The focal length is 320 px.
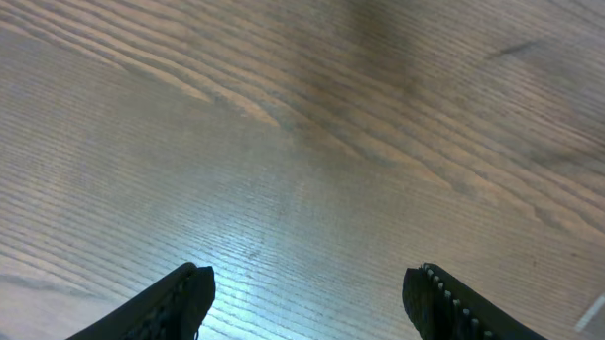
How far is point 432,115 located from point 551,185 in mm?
127

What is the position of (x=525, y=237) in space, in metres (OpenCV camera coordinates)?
(0.199, 0.060, 0.281)

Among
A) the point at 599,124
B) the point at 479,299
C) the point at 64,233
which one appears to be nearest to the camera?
the point at 479,299

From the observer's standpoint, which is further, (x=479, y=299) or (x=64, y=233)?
(x=64, y=233)

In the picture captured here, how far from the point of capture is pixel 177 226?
10.61 inches

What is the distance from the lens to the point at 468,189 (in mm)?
280

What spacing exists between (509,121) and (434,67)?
0.273ft

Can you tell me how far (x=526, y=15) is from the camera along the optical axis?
0.942 ft

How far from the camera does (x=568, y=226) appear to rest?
0.928 ft

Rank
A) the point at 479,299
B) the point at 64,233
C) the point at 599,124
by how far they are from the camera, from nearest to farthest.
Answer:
the point at 479,299 < the point at 64,233 < the point at 599,124

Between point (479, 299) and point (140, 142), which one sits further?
point (140, 142)

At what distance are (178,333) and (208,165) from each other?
0.200 metres

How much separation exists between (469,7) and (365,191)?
19.3 cm

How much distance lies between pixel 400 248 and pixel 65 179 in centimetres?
28.5

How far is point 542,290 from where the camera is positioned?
0.919 feet

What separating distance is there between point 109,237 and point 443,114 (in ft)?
0.993

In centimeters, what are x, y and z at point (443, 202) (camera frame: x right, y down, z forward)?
(12.4, 2.9, 27.9)

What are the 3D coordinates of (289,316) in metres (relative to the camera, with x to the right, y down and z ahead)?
(-0.011, 0.124, 0.271)

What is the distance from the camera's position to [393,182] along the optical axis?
0.278m

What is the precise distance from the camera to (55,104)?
26.8cm

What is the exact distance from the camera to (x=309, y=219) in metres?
0.274

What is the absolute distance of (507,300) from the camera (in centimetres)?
27.9
